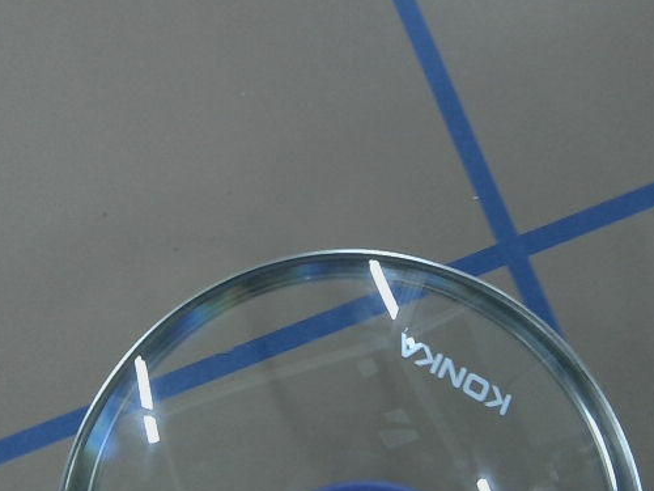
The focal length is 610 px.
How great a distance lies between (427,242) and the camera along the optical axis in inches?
10.74

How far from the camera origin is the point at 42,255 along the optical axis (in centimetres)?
27.5

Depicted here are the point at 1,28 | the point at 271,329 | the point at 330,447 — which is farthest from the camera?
the point at 1,28

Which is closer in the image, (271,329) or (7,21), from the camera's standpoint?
(271,329)

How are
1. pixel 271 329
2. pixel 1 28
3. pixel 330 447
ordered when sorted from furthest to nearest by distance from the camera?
pixel 1 28 > pixel 271 329 > pixel 330 447

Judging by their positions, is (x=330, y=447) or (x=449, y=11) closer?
(x=330, y=447)

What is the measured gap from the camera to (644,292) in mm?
268

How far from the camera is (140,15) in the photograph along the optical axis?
28.7cm

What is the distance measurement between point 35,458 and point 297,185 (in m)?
0.168

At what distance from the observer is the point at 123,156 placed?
0.280 metres

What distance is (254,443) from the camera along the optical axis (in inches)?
9.64

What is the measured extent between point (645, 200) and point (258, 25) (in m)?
0.193

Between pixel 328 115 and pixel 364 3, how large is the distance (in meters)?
0.056

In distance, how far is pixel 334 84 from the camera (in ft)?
0.924

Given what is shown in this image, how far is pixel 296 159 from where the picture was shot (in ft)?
0.912

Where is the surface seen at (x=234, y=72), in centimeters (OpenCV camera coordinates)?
(-4.3, -8.0, 28.3)

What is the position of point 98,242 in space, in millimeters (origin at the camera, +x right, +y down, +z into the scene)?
(-104, -1, 275)

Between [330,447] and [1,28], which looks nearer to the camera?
[330,447]

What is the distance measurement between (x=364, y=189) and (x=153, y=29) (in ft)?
0.408

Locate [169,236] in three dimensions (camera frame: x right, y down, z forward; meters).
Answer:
(-0.072, -0.004, 0.275)

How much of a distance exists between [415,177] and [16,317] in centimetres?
19.2

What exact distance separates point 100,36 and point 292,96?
96mm

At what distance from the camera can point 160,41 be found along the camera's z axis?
0.936ft
